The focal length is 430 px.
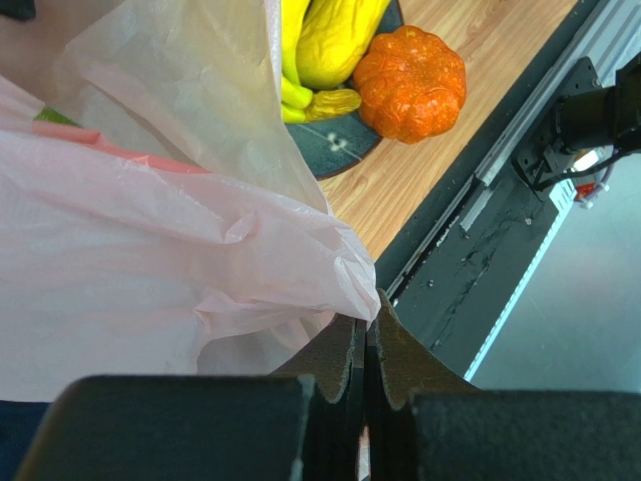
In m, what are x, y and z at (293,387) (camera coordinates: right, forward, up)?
(-0.002, 0.035, -0.012)

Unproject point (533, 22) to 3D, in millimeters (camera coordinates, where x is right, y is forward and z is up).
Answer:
(238, 460, 244)

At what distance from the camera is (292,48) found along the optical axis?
0.260 meters

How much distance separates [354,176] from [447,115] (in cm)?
9.2

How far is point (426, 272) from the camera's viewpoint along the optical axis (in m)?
0.390

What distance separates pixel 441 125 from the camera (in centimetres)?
29.6

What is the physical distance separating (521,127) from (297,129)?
0.901 feet

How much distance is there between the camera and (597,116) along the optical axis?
41.7cm

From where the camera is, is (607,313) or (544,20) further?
(607,313)

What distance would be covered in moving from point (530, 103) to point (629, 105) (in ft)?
0.344

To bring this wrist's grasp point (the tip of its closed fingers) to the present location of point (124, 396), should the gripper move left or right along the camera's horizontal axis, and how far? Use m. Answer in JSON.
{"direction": "left", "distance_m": 0.031}

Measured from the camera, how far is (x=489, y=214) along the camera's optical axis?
428 mm

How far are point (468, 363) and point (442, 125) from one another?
24.1 cm

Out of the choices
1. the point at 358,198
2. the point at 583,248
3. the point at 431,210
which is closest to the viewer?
the point at 358,198

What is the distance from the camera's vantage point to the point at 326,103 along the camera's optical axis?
265 mm

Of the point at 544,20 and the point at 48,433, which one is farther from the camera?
the point at 544,20

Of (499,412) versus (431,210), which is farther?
(431,210)

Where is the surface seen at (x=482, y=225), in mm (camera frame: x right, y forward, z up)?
(164, 423, 15)

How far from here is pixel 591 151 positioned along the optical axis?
1.655ft

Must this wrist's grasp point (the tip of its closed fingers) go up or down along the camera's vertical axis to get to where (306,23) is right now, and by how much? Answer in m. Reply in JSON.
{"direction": "up", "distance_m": 0.161}

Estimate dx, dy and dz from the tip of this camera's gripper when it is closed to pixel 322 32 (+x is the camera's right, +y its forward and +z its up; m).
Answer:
(-0.014, 0.134, 0.155)

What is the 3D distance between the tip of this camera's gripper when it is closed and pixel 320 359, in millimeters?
63

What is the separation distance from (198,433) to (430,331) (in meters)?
0.380

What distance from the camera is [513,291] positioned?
44.4 centimetres

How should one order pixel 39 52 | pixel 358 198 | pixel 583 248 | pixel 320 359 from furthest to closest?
1. pixel 583 248
2. pixel 358 198
3. pixel 39 52
4. pixel 320 359

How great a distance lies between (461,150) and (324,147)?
0.164m

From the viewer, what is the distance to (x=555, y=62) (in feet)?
1.590
